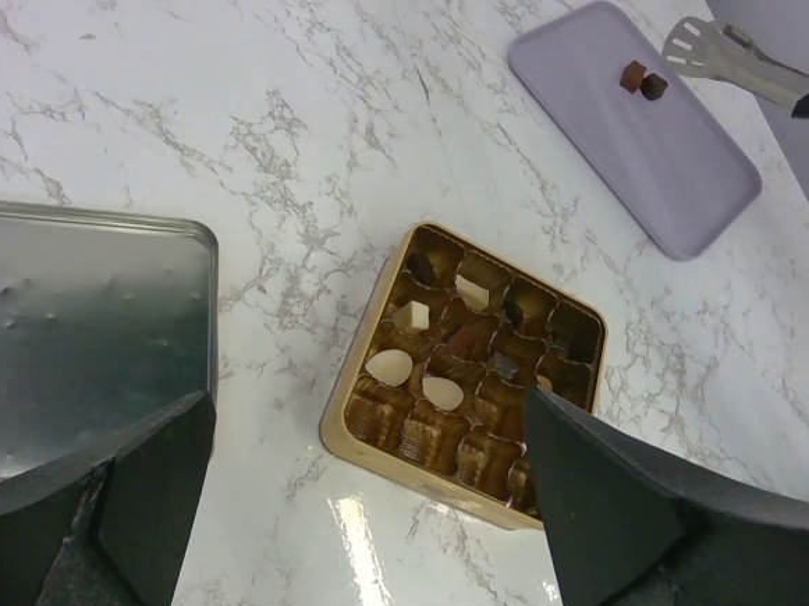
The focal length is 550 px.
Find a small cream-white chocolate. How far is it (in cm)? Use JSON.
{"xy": [476, 296], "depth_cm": 44.0}
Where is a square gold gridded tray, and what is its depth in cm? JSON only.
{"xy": [464, 456], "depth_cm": 39.7}
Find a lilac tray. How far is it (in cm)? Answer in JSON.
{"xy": [664, 156], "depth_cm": 61.9}
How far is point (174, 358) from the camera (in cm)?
37.3
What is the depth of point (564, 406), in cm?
12.7
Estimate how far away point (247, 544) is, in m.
0.353
